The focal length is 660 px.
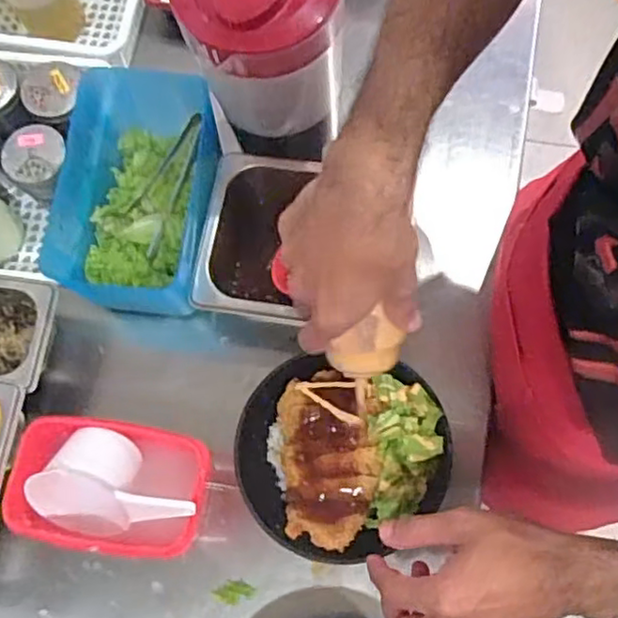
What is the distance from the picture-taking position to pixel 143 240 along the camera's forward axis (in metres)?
0.684

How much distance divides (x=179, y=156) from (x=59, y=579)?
17.03 inches

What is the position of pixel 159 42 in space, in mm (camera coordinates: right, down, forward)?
(-178, -319, 840)

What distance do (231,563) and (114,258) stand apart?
31.8cm

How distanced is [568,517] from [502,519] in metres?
0.225

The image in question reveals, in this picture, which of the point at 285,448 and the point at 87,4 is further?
the point at 87,4

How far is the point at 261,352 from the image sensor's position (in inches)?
27.82

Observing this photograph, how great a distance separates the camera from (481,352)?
65.5cm

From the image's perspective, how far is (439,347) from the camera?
66.0cm

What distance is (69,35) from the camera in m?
0.829

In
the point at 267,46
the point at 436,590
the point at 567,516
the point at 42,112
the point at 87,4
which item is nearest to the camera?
the point at 436,590

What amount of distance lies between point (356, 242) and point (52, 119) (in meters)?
0.425

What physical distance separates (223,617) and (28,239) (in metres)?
0.442

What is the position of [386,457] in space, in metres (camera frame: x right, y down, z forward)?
(0.068, 0.130, 0.554)

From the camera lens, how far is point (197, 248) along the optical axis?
2.071ft

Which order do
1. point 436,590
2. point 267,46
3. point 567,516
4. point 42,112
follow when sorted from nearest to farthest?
point 436,590
point 267,46
point 567,516
point 42,112

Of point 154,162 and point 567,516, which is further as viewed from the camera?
point 154,162

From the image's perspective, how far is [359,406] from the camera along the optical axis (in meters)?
0.575

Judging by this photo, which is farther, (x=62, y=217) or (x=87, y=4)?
(x=87, y=4)

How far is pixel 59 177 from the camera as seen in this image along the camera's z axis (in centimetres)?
65.2

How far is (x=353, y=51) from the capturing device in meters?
0.809

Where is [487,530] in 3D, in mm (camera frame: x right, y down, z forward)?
(119, 147, 417)

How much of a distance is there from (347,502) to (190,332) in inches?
10.76
